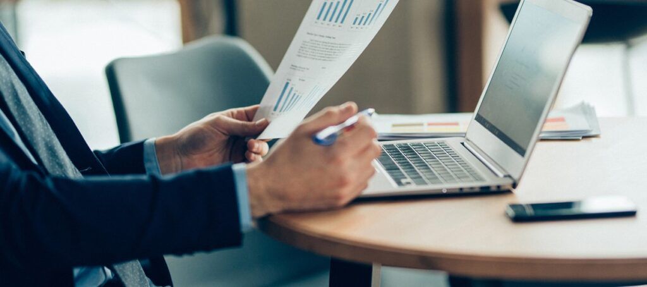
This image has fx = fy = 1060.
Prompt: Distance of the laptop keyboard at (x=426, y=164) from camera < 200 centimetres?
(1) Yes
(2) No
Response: (1)

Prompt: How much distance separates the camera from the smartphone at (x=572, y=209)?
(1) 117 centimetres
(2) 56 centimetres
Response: (1)

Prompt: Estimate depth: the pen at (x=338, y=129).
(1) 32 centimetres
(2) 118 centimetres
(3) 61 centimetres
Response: (2)

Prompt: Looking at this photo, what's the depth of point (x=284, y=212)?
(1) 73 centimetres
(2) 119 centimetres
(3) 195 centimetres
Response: (2)

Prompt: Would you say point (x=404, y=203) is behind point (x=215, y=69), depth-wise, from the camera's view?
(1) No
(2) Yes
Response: (1)

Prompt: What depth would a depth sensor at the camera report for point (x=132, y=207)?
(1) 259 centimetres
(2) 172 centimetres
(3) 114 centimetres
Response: (3)

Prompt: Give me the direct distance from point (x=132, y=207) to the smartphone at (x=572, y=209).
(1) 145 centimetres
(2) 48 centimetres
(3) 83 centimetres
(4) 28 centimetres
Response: (2)

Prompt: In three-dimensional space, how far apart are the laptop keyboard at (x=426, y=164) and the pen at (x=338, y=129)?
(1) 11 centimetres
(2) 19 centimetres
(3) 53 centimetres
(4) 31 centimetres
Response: (2)

